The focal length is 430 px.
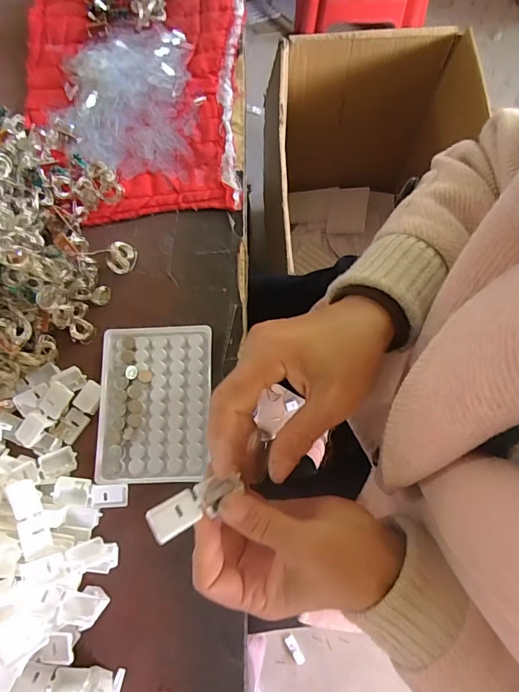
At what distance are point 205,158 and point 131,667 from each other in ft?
1.44

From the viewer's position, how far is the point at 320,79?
0.81 meters

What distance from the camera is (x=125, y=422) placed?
349 mm

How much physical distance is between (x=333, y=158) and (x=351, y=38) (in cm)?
27.9

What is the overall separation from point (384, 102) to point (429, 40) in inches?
5.13

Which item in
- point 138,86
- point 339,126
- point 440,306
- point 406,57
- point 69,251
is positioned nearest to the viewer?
point 440,306

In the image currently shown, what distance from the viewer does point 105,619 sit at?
0.32 metres

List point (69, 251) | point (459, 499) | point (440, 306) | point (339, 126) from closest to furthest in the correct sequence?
point (459, 499)
point (440, 306)
point (69, 251)
point (339, 126)

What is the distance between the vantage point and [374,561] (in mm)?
246

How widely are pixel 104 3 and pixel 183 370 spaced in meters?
0.41

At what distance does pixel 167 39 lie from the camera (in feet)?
1.51

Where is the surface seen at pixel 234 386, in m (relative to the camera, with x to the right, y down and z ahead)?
(-0.014, 0.023, 0.237)

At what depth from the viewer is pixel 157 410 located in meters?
0.36

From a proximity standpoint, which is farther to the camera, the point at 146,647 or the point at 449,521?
the point at 146,647

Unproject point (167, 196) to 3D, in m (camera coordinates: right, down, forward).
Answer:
(-0.089, -0.144, 0.411)

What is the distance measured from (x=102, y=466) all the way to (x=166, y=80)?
385 millimetres

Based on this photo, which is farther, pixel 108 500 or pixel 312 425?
pixel 108 500

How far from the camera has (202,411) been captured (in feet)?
1.17

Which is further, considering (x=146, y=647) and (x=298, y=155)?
(x=298, y=155)

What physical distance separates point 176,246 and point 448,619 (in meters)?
0.35

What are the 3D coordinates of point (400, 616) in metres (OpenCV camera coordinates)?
(0.081, 0.156, 0.245)

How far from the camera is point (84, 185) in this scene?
1.334ft

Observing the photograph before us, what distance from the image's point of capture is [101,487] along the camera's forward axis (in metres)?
0.33
